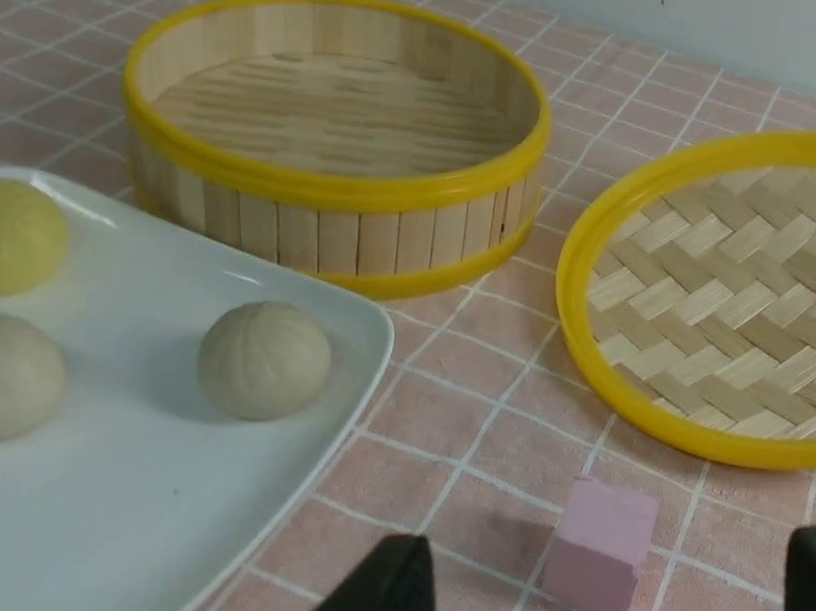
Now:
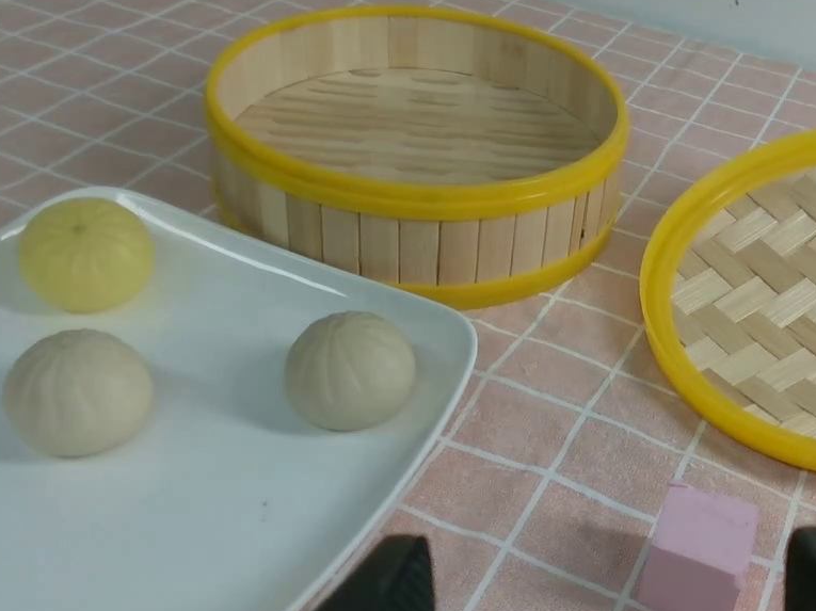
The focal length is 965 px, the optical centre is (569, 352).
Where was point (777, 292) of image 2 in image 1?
[687, 292]
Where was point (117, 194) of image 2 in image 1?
[32, 175]
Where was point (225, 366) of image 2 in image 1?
[139, 352]
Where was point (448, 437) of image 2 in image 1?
[363, 427]
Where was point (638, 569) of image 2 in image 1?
[544, 559]
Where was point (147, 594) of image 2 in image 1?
[55, 580]
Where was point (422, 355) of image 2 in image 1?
[339, 346]
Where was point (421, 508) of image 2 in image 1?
[334, 497]
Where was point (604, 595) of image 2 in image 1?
[510, 584]
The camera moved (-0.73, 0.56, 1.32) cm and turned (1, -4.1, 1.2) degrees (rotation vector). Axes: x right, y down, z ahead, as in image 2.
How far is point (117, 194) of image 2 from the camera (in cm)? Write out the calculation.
In image 1: (32, 175)
Lens distortion: small
With the camera's turn undone = (32, 175) rotated by (-1, 4.1, -1.2) degrees = (117, 209)
Parallax in y = 209 - 194 = 15 px
Pixels from centre = 209 - 352 = -143 px
Depth = (focal length * move down - pixels from centre * move ahead) / parallax = (965 * 0.56 - (-143) * 1.32) / 15 = (540.4 - (-188.76)) / 15 = 729.16 / 15 = 48.6 cm
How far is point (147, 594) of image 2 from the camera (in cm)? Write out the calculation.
In image 1: (55, 580)
Lens distortion: small
With the camera's turn undone = (55, 580) rotated by (-1, 4.1, -1.2) degrees = (143, 599)
Parallax in y = 599 - 594 = 5 px, too small to triangulate
Estimated depth ≈ 33.1 cm
